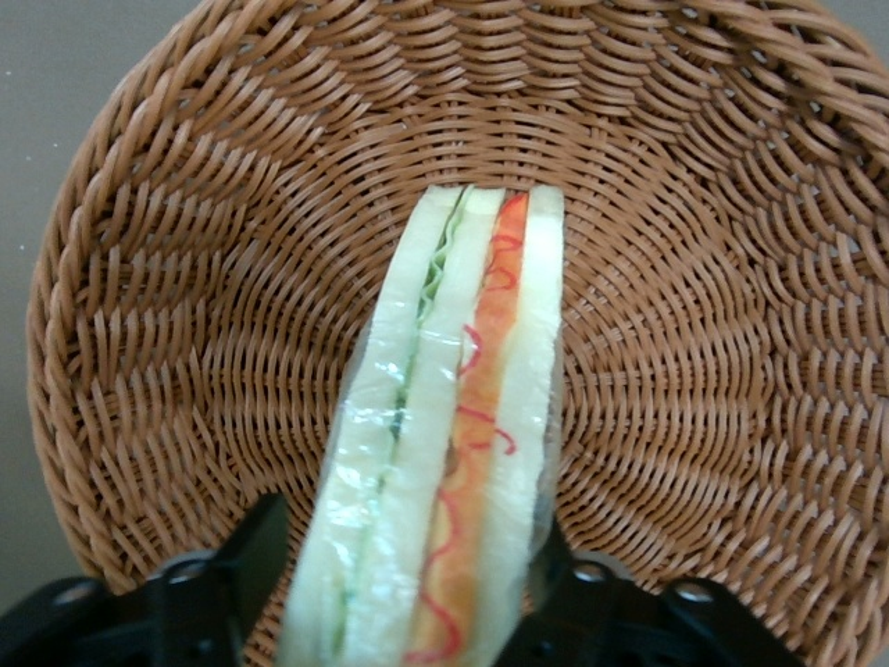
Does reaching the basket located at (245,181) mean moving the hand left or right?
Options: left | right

left

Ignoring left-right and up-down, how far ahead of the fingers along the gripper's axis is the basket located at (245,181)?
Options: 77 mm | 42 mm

42 mm

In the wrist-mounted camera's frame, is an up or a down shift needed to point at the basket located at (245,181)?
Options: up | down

up

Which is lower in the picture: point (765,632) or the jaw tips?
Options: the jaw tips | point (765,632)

point (765,632)

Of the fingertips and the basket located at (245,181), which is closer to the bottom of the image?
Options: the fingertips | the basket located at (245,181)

the fingertips

